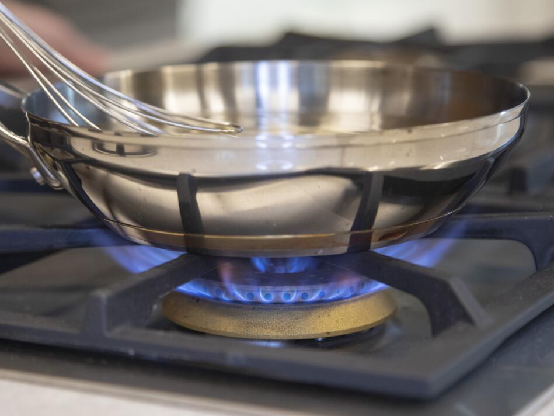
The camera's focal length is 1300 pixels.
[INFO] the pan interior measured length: 0.237 meters
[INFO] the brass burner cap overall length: 0.089 meters
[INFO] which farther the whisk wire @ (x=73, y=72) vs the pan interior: the pan interior
